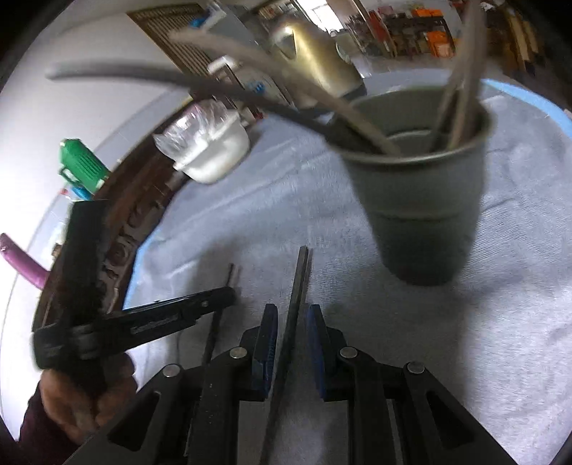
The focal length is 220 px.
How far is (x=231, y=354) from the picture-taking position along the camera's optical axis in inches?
2.94

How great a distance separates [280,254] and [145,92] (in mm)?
2188

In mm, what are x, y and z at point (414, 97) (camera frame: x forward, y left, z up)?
(93, -72, 79)

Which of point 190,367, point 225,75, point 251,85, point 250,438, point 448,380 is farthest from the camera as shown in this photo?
point 251,85

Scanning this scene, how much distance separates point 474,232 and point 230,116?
445 mm

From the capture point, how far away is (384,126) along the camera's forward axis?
0.110 meters

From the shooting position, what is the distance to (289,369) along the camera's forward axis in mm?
132

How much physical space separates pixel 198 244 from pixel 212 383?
0.281m

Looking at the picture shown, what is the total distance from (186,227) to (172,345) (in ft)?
0.747

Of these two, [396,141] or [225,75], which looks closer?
[396,141]

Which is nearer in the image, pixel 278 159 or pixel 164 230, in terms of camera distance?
pixel 278 159

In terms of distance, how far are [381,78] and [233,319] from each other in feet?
1.866

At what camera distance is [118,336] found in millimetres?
84

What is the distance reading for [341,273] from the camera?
0.532ft

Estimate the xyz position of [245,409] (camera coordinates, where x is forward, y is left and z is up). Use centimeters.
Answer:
(12.4, 3.1, -13.1)

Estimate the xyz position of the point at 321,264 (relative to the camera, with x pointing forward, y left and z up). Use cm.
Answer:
(17.7, -2.9, -2.6)

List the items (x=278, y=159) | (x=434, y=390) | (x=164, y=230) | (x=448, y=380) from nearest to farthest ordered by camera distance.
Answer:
1. (x=434, y=390)
2. (x=448, y=380)
3. (x=278, y=159)
4. (x=164, y=230)

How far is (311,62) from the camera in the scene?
12.04 inches

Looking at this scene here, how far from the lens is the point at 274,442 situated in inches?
3.89

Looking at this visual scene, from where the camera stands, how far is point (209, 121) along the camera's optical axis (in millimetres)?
366

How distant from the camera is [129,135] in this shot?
130.6 centimetres

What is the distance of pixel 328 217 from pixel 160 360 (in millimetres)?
259
